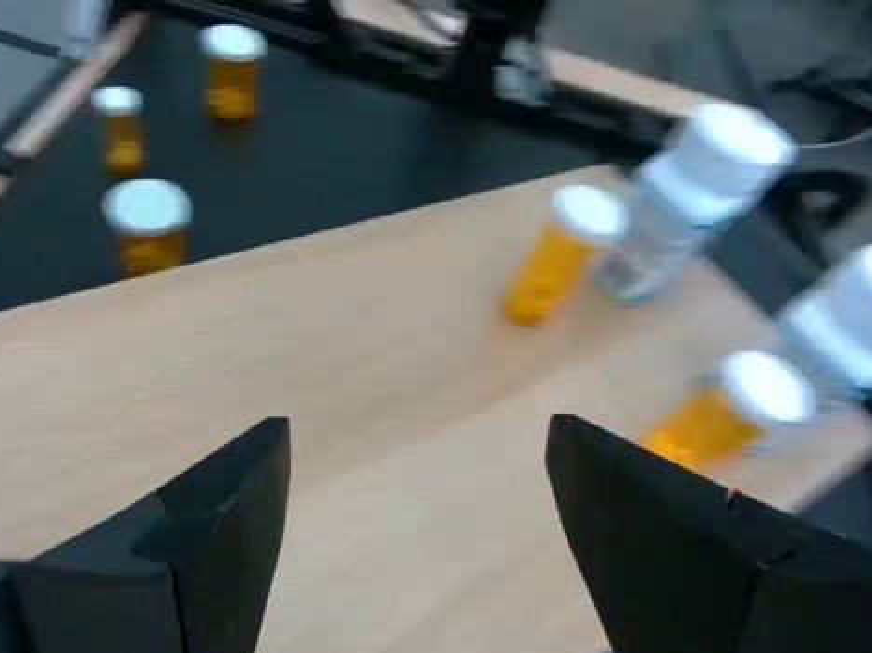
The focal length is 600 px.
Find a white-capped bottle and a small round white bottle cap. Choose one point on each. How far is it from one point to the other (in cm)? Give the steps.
White-capped bottle: at (704, 178), depth: about 23.5 cm
Small round white bottle cap: at (145, 204), depth: about 37.0 cm
Difference in the image plane: about 27.0 cm
Depth difference = 37.0 - 23.5 = 13.5 cm
Distance = sqrt(difference in the image plane^2 + depth difference^2) = sqrt(27.0^2 + 13.5^2) = 30.2 cm
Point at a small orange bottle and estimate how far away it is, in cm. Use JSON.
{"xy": [589, 221], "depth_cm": 21.7}
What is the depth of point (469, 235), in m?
0.292
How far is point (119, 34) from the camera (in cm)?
58.4
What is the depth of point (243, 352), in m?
0.226
